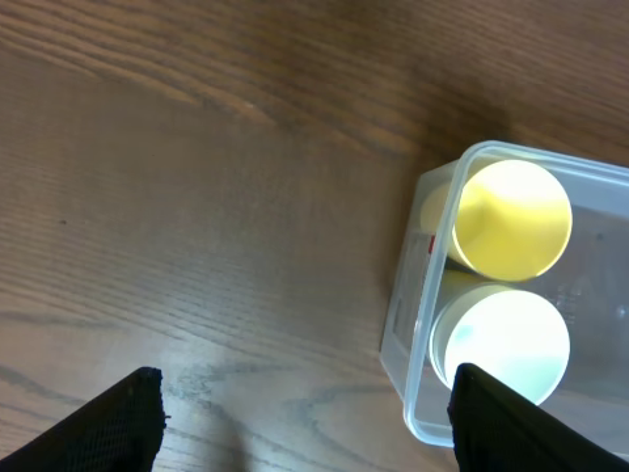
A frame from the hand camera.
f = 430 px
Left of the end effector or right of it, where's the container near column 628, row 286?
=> Right
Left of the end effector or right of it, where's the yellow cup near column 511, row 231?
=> Right
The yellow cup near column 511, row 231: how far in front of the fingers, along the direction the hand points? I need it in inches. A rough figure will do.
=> Roughly 8 inches
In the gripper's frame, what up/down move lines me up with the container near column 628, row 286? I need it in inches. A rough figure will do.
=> Down 5 inches
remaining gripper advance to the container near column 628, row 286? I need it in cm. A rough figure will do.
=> Roughly 24 centimeters
